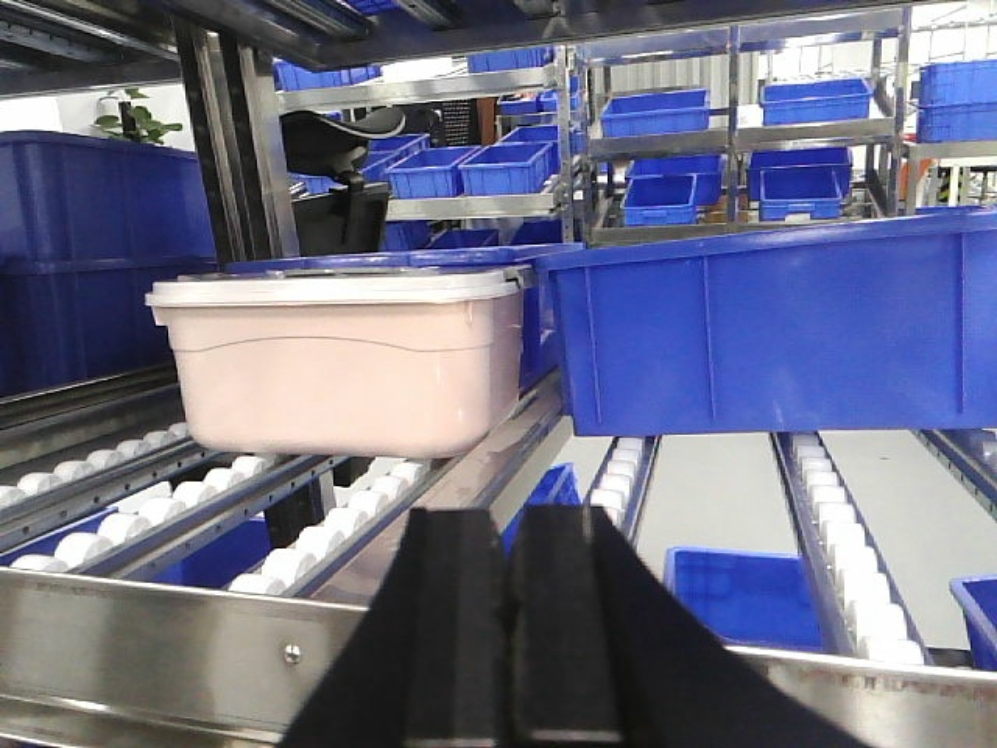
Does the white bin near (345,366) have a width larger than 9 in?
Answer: no
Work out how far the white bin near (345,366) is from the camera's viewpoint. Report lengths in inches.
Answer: 24.9 in
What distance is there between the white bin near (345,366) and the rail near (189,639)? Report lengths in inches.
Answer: 11.1 in
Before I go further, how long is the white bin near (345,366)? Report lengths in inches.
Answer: 11.7 in
